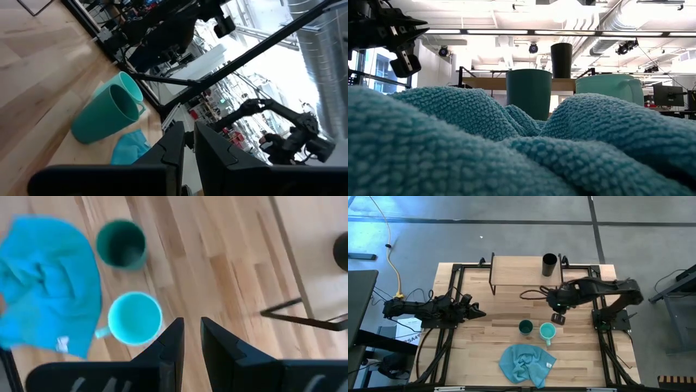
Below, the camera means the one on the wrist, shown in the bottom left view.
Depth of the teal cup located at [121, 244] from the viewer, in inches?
13.8 in.
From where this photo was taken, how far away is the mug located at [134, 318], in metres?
0.361 m.
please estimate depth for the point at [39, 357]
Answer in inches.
14.2 in.
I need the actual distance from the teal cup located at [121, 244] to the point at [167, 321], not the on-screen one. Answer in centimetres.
18.5 cm.
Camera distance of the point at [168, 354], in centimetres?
6.2 cm.
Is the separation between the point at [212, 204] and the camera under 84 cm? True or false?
True.
